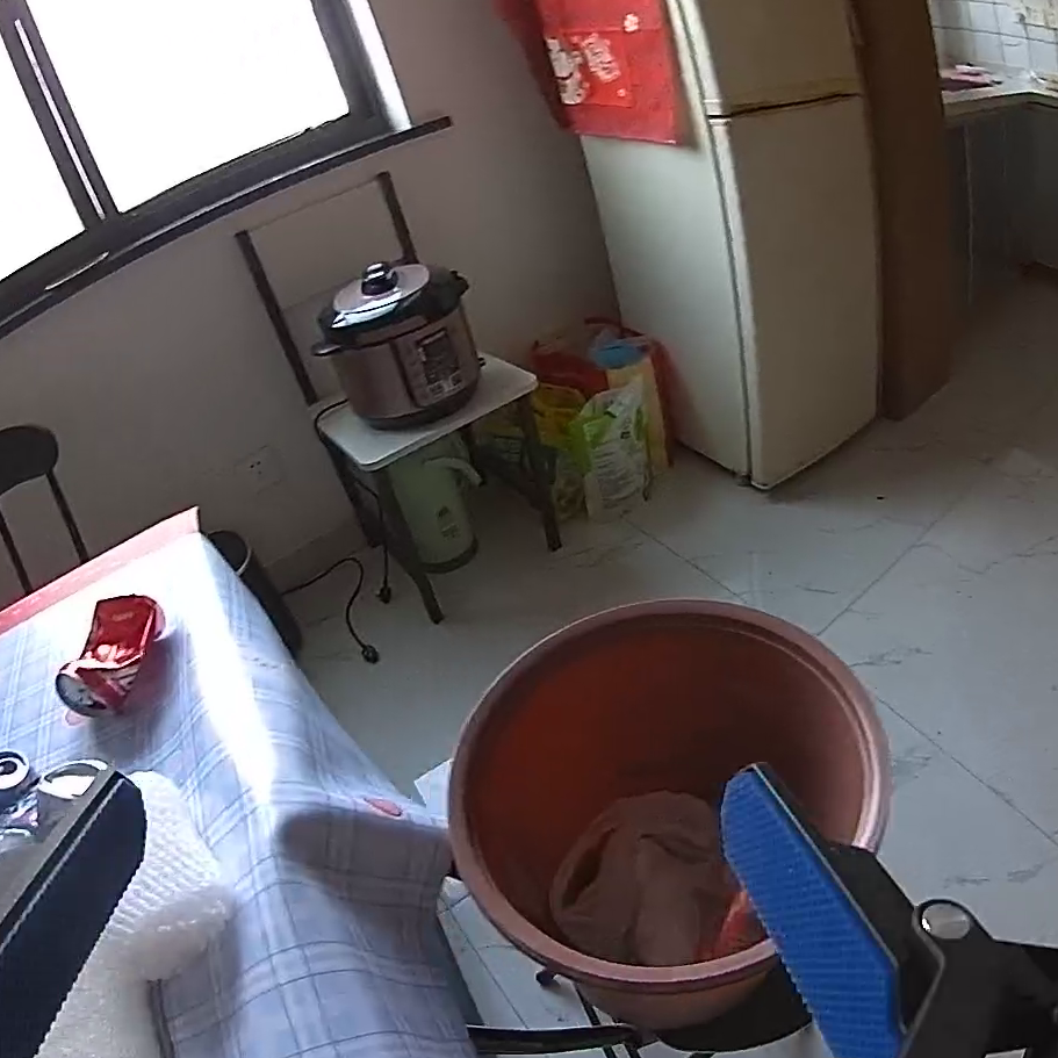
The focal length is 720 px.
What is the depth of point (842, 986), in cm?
6.6
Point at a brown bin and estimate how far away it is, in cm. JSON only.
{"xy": [634, 699], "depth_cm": 49.3}
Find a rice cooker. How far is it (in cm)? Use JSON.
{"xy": [395, 332], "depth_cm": 119.4}
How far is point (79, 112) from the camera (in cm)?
117.1
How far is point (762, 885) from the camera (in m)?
0.092
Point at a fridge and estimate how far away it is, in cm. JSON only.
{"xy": [743, 232], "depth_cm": 113.0}
